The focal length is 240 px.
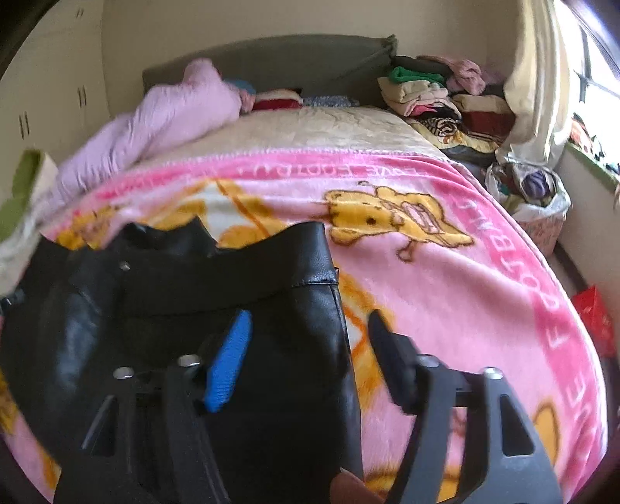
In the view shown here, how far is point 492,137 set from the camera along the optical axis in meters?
1.002

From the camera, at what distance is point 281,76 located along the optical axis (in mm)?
1403

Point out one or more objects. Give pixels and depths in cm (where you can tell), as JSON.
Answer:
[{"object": "lilac duvet", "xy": [155, 124], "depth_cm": 63.2}, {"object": "black leather jacket", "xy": [194, 279]}, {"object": "pink cartoon blanket", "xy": [465, 291], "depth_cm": 20.2}, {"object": "grey headboard", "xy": [291, 66], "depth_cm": 135.8}]

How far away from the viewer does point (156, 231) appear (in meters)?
0.294

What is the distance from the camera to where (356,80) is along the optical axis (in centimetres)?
137.9

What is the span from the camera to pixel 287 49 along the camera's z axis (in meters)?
1.286

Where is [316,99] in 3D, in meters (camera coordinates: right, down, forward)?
(0.055, -1.092, 1.422)

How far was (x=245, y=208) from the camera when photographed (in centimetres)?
32.8

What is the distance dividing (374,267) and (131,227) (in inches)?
12.92

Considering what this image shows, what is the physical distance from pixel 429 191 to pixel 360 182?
13.3 centimetres

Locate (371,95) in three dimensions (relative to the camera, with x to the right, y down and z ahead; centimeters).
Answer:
(46.8, -117.0, 143.6)

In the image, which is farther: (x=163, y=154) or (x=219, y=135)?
(x=219, y=135)

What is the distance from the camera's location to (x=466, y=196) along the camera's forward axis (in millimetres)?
367

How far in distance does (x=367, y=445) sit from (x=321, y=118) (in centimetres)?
116.8

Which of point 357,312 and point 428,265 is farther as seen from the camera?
point 428,265

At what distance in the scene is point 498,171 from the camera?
37.69 inches

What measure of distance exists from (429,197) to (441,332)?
0.898 ft

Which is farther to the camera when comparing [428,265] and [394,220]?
[394,220]
